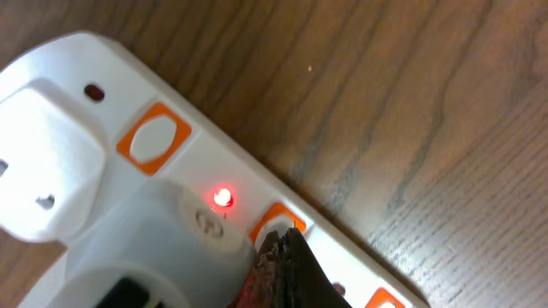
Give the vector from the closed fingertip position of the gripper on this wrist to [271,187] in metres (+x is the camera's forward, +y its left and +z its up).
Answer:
(0.006, 0.000, 0.022)

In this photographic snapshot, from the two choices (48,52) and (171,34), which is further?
(171,34)

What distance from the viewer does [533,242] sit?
0.403ft

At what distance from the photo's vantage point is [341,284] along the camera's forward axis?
103 millimetres

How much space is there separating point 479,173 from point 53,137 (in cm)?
16.0

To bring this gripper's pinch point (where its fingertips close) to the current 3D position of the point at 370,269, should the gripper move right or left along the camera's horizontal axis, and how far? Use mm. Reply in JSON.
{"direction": "right", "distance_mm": 39}

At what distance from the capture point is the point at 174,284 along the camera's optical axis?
0.065 metres

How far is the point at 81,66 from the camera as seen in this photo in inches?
3.50

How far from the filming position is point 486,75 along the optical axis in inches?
4.25

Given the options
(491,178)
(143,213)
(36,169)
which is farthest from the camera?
(491,178)

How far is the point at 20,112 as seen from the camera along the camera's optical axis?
8.6cm

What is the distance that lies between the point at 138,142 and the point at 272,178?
1.97 inches

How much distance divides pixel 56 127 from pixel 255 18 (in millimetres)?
78

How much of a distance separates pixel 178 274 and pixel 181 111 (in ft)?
0.176

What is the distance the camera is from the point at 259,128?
0.114m

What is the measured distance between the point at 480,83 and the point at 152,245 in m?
0.129

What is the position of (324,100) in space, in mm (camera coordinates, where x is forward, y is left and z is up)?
(111, -21, 21)

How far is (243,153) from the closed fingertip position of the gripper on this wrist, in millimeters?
39

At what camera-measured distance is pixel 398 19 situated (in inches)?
4.10

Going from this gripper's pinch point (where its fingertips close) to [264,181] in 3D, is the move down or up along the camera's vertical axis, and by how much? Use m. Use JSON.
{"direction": "up", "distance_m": 0.024}

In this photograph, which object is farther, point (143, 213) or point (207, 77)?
point (207, 77)

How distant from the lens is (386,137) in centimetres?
11.3

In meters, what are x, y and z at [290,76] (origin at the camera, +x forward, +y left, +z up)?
(0.110, -0.008, 0.030)

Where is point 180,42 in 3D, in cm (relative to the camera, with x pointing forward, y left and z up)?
(10.8, 3.6, 4.3)

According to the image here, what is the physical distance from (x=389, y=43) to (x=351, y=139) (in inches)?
1.56

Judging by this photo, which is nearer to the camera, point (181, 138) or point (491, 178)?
point (181, 138)

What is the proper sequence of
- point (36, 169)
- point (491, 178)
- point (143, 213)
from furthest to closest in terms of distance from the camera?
point (491, 178), point (36, 169), point (143, 213)
